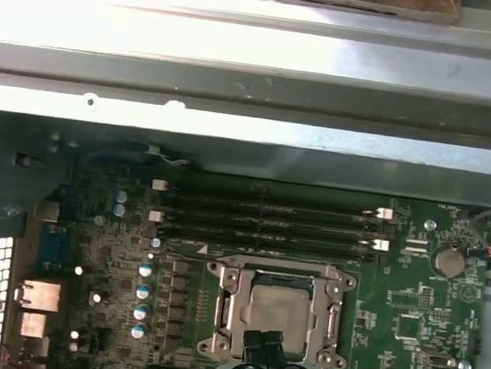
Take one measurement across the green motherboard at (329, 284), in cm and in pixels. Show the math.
Physical size ~ 28.1 cm
Opposite edges: (79, 291), (484, 280)
Apparent size = sqrt((484 - 79)**2 + (291 - 280)**2) = 405 px
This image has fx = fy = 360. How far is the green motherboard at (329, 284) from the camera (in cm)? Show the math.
Distance from the camera = focal length * physical size / apparent size = 360 * 28.1 / 405 = 25.0 cm
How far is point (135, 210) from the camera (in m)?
0.243
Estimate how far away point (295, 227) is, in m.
0.243
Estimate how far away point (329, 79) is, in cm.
27.2
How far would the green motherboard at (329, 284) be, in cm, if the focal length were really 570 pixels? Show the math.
Distance from the camera = focal length * physical size / apparent size = 570 * 28.1 / 405 = 39.5 cm
